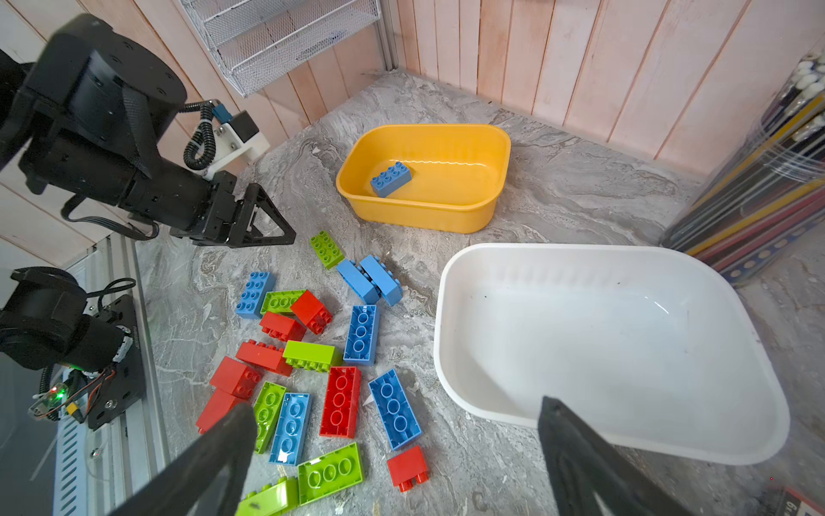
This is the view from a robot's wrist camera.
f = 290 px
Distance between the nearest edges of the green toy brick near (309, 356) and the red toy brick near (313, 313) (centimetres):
1.9
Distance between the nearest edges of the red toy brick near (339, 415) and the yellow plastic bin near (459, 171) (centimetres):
19.1
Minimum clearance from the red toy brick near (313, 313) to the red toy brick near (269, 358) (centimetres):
3.9
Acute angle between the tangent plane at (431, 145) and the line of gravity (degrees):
9
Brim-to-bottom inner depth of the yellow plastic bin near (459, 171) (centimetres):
6.1
